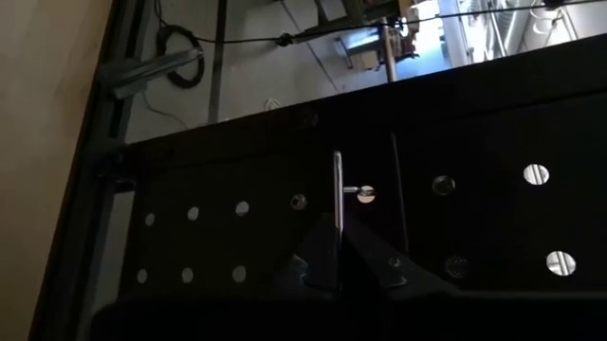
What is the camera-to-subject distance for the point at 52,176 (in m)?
0.185

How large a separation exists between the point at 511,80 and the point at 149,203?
200 mm

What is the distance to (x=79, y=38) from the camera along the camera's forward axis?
0.213 meters

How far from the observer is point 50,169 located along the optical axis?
0.184m

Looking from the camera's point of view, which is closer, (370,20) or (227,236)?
(227,236)

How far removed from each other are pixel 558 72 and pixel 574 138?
0.029 metres

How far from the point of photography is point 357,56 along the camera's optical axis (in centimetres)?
366.3

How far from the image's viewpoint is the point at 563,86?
4.67 inches

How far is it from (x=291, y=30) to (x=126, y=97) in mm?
2804

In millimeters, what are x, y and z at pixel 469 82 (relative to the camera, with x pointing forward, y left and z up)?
(134, -72, 39)

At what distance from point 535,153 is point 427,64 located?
4.001 metres

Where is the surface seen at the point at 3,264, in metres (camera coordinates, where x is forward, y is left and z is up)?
(0.158, 0.158, -0.048)

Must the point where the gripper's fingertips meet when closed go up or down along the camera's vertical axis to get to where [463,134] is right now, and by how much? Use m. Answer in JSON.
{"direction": "up", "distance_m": 0.034}

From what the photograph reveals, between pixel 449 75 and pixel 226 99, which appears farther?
pixel 226 99

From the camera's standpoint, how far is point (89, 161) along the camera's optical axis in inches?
7.71

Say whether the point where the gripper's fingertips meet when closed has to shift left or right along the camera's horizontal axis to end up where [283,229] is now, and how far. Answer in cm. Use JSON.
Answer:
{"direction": "left", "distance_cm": 2.2}

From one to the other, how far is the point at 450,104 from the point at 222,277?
137mm

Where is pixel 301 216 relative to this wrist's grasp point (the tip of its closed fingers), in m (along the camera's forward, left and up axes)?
(0.038, 0.013, -0.003)

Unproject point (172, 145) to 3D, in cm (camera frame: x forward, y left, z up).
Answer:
(19.3, 8.5, 1.7)

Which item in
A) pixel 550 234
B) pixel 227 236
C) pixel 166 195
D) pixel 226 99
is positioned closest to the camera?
pixel 550 234

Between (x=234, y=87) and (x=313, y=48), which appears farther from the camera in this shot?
(x=313, y=48)

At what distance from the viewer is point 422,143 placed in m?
0.135

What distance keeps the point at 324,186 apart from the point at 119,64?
17.3 cm

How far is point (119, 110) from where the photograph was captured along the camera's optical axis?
0.213 meters

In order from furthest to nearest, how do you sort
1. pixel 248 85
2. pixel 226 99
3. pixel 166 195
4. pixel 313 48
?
1. pixel 313 48
2. pixel 248 85
3. pixel 226 99
4. pixel 166 195

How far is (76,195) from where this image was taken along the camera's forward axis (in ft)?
0.617

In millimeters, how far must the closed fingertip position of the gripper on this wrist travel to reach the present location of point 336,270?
43
